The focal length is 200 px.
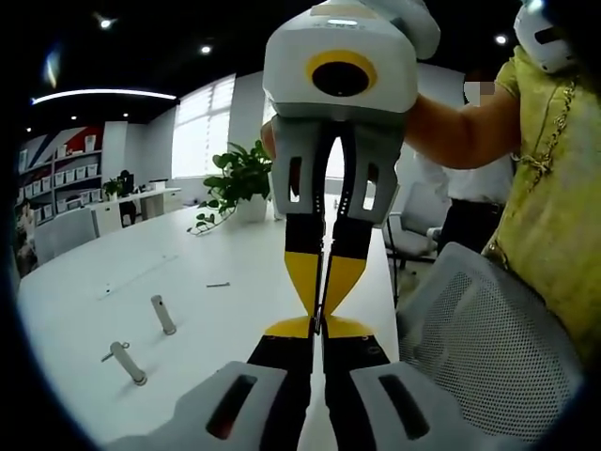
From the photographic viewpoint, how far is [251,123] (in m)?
2.416

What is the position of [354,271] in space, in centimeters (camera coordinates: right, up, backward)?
(2.3, -2.5, -11.3)

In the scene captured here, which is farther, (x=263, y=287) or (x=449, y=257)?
(x=263, y=287)

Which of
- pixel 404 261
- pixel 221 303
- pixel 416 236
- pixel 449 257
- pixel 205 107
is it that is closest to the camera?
pixel 449 257

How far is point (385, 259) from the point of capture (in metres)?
0.531

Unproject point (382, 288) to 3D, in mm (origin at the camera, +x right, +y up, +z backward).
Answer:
(142, -127, -390)

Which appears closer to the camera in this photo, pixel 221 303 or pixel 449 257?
pixel 449 257

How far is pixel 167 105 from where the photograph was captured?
2860mm

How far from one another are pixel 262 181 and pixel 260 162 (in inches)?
4.14

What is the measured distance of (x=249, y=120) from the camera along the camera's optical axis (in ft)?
7.916

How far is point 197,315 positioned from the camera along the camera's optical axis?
0.273 m

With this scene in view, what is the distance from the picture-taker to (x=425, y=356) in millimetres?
198

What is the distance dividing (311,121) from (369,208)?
62 mm

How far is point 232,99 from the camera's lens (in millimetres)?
2414

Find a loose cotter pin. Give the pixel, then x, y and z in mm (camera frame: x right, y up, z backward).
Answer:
(219, 285), at (-203, -118, -371)

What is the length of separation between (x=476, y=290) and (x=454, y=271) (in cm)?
5.5

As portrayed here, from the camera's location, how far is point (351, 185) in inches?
4.41

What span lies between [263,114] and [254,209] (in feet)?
7.170
